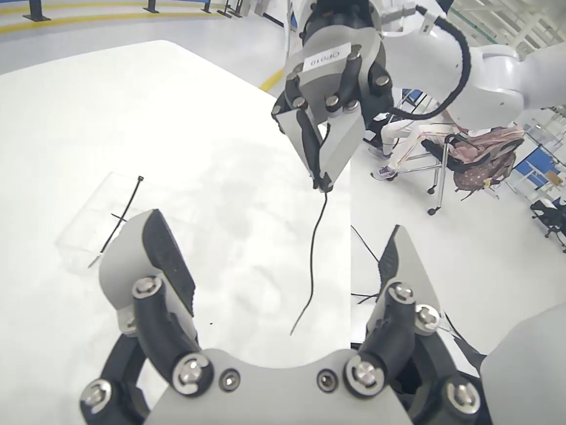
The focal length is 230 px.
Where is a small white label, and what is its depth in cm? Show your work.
Position in the image: (337, 54)
Opposite edges: (303, 65), (350, 49)
Size in pixels = √((350 − 303)² + (65 − 49)²) = 50 px
True size ≈ 3.3 cm
Distance from the camera = focal length × true size ÷ size in pixels = 230 × 3.3 ÷ 50 = 15.2 cm
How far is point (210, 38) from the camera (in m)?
2.82
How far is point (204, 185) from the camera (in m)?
0.34
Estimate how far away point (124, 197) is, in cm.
26.9
